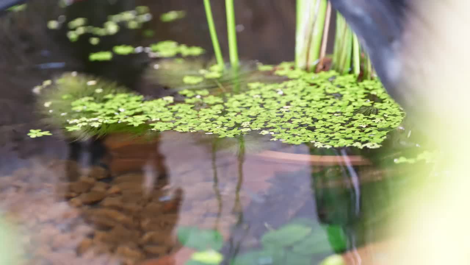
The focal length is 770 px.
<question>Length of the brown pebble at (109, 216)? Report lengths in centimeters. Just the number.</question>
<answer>3.1</answer>
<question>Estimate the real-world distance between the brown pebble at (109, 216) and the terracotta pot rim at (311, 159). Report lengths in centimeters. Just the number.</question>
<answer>15.2</answer>
